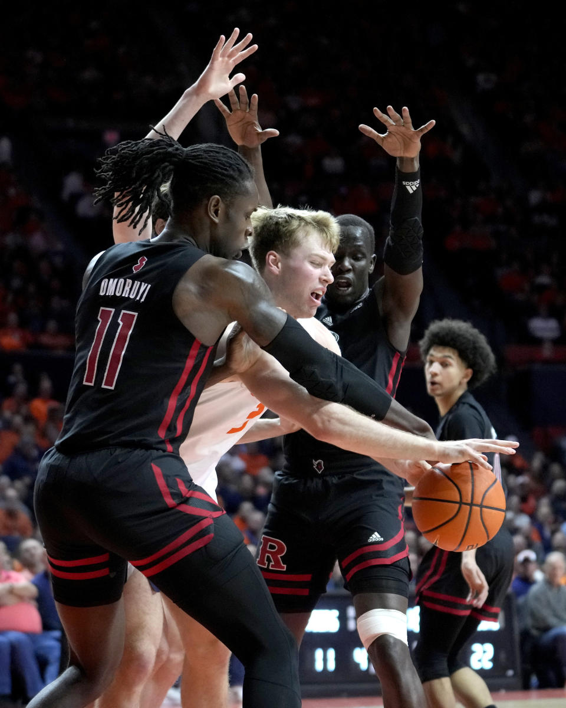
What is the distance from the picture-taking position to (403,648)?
3703 mm

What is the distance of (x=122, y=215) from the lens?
11.6 feet

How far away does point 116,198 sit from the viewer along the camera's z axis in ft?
11.2

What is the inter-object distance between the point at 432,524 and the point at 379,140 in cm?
173

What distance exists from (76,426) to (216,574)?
614mm

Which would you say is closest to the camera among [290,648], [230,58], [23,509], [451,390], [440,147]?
[290,648]

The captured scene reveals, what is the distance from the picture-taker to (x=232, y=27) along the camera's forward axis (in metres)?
20.6

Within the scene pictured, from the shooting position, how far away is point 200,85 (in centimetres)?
431

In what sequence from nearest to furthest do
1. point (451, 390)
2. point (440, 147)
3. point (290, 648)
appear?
point (290, 648) → point (451, 390) → point (440, 147)

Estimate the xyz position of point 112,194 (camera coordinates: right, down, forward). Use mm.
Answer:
(-590, -550, 3396)

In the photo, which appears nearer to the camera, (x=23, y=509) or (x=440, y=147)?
(x=23, y=509)

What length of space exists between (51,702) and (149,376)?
109 centimetres

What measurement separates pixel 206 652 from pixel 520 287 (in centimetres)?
1471

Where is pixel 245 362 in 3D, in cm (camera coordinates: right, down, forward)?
(-13, 3, 335)

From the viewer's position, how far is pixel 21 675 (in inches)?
288

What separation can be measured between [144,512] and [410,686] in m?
1.39

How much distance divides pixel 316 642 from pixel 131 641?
14.0ft

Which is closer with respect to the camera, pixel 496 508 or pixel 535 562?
pixel 496 508

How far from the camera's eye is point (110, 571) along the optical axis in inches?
123

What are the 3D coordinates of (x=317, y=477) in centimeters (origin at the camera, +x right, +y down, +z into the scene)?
(15, 53, 421)

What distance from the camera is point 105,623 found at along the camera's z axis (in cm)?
316

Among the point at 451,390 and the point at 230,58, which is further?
the point at 451,390

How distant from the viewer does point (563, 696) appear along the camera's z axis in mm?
8016
